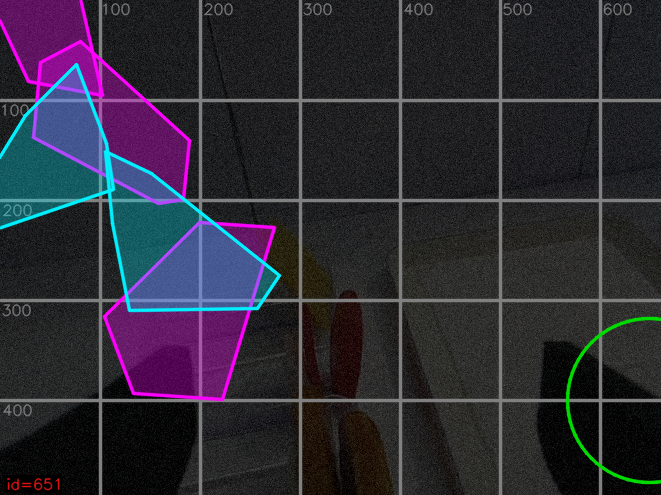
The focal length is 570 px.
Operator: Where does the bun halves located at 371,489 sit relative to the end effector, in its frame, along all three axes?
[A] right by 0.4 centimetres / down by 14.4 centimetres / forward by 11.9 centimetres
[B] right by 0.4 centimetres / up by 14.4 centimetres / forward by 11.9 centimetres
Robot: A
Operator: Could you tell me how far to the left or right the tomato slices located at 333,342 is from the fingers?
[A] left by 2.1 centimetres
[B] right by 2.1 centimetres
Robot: A
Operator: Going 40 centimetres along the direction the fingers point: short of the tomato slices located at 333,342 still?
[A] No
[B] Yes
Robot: A
